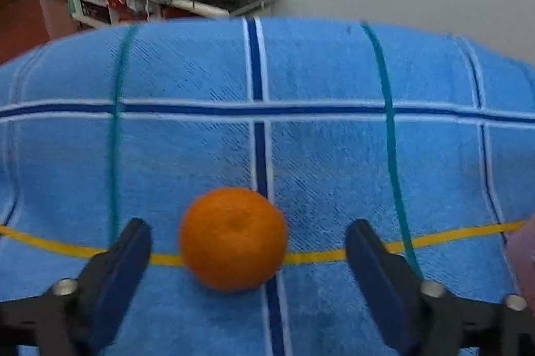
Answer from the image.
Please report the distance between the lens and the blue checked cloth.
161 mm

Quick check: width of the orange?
46 mm

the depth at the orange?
121 mm

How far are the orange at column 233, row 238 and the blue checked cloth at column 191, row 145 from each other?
59 mm

